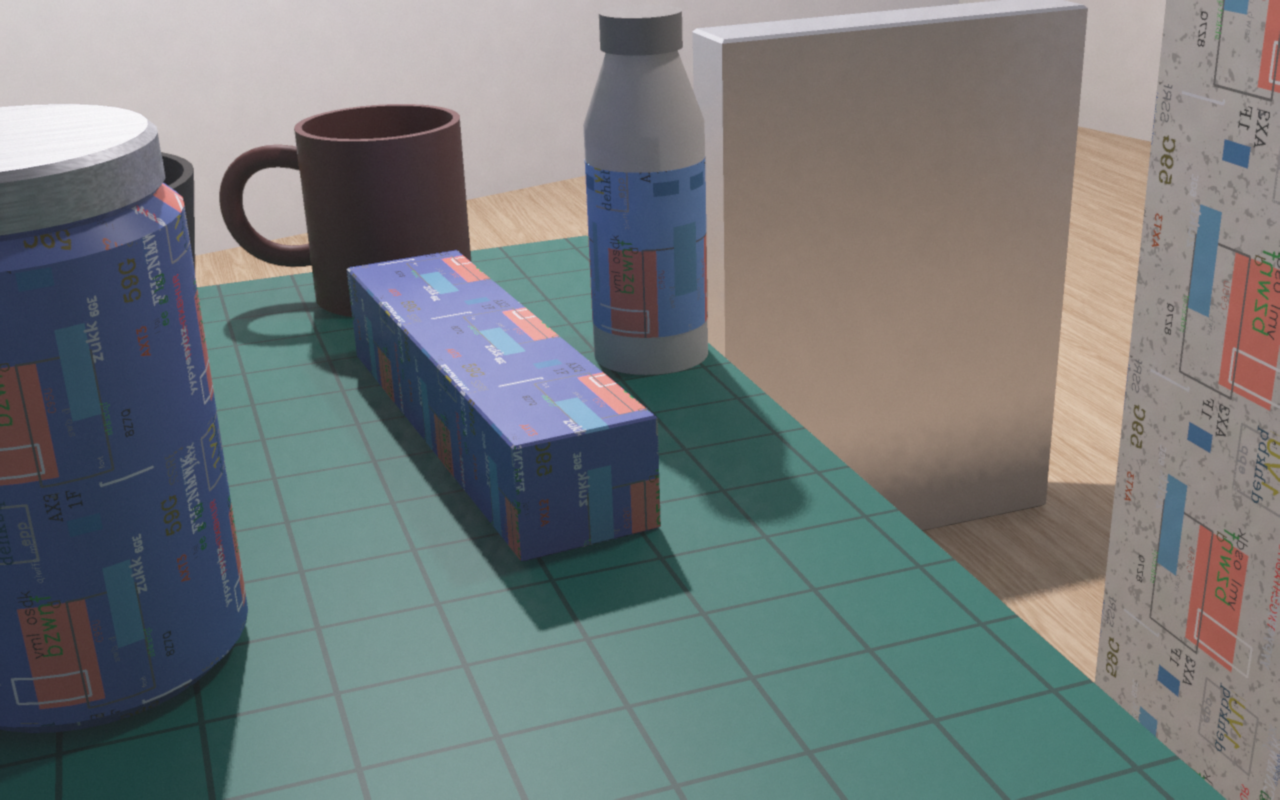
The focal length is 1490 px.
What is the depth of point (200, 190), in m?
3.229
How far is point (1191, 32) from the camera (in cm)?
79.4
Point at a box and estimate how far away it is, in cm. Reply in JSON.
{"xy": [507, 405], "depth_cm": 44.6}
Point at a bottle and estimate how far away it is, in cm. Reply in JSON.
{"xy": [646, 197], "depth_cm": 53.6}
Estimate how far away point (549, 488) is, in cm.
42.9
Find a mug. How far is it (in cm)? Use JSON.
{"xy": [361, 192], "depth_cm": 61.0}
